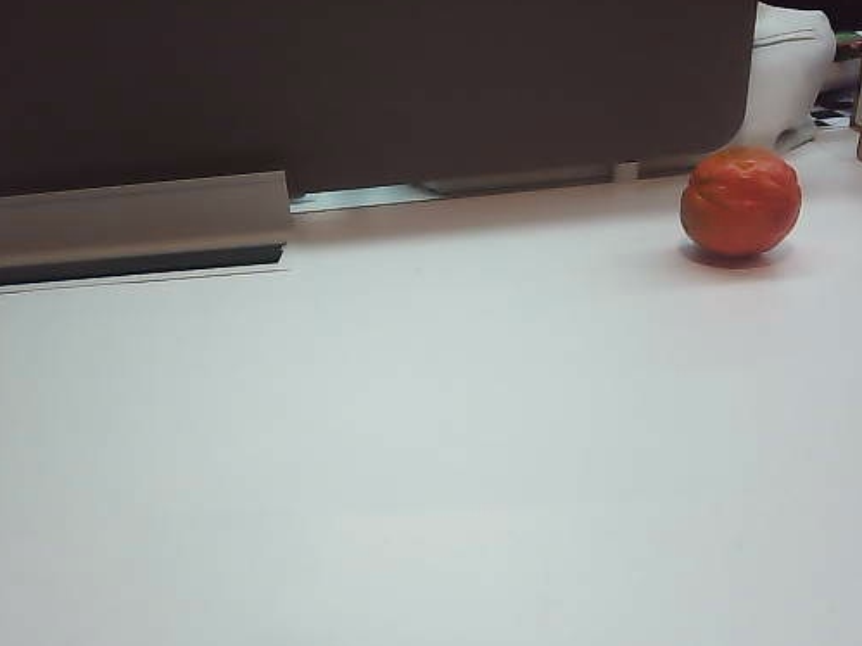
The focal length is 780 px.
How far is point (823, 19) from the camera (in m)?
0.77
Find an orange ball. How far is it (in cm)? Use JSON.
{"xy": [740, 201], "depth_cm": 52.7}
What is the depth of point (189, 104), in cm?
71.2
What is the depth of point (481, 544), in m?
0.34
